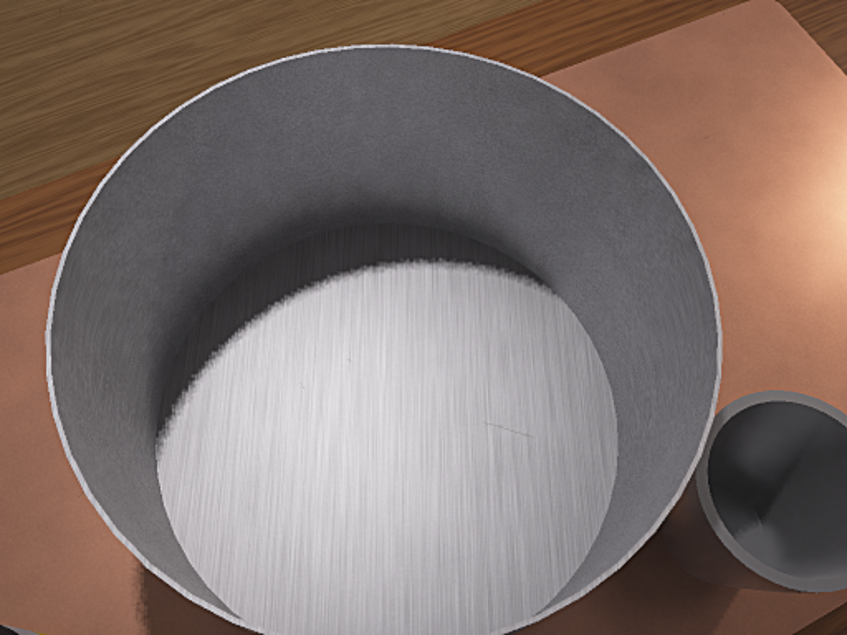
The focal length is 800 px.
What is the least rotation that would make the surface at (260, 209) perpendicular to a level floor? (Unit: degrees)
0 deg
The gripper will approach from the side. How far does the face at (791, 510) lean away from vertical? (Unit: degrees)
10 deg
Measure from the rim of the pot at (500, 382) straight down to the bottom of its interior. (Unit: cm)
10 centimetres
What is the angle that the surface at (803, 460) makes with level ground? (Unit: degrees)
81 deg
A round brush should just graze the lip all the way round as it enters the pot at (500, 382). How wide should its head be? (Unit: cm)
17 centimetres
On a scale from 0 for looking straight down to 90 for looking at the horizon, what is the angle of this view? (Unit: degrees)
26 deg
